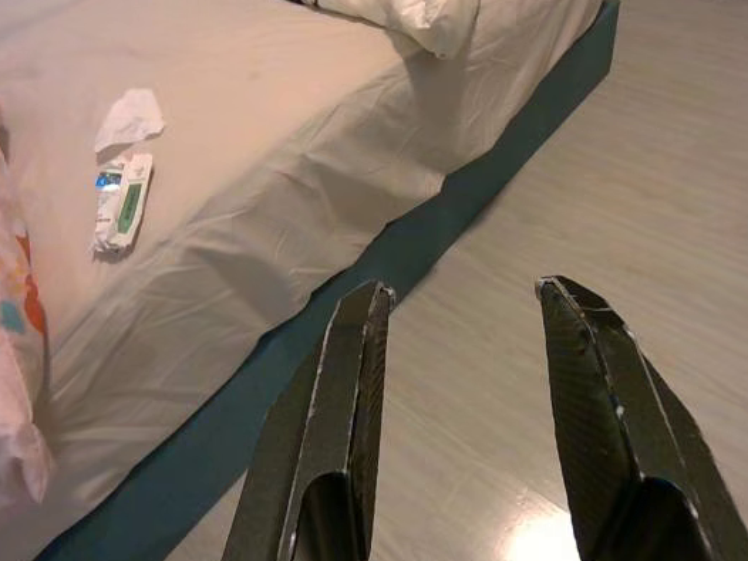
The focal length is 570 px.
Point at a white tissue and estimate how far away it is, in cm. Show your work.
Location: (135, 117)
Edges: (101, 126), (159, 107)
Size in pixels = √((159 - 101)² + (126 - 107)²) = 61 px
Physical size ≈ 7.4 cm
Distance from the camera = focal length · physical size / size in pixels = 570 · 7.4 / 61 = 69.1 cm
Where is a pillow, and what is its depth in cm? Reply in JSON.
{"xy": [9, 455], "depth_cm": 42.5}
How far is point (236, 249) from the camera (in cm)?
65.5
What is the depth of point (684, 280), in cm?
95.3
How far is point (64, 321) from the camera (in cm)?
55.7
